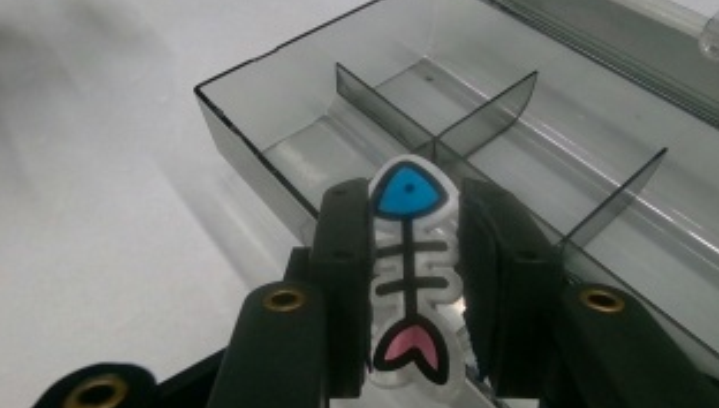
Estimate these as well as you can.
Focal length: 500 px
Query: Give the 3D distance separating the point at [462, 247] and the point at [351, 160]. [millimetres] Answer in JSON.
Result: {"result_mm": 128}
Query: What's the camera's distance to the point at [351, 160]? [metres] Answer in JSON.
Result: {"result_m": 0.21}
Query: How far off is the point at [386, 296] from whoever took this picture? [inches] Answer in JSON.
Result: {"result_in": 3}
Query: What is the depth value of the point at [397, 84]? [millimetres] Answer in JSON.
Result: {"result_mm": 240}
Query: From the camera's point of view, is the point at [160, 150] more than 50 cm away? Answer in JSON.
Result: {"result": false}
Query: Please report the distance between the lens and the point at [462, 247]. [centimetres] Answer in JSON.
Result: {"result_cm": 9}
